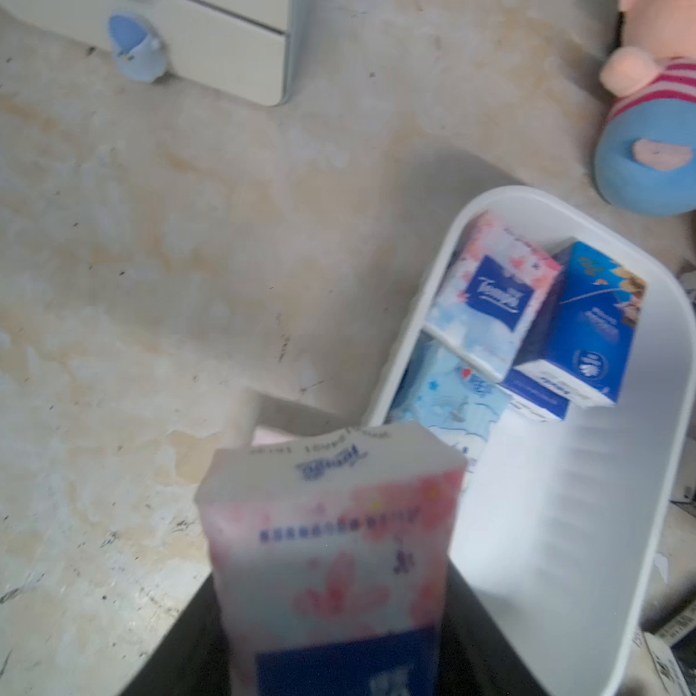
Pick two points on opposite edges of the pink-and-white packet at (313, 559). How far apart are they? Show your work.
True size ≈ 4.1 cm
Opposite edges: (210, 559), (447, 559)
Size in pixels = 447 - 210 = 237 px
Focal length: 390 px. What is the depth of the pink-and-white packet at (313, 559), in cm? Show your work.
Depth = focal length · true size / size in pixels = 390 · 4.1 / 237 = 6.7 cm
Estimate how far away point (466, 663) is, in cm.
6.5
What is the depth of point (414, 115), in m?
0.281
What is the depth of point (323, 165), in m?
0.263
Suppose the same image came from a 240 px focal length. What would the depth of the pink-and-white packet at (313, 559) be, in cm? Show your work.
Depth = focal length · true size / size in pixels = 240 · 4.1 / 237 = 4.2 cm
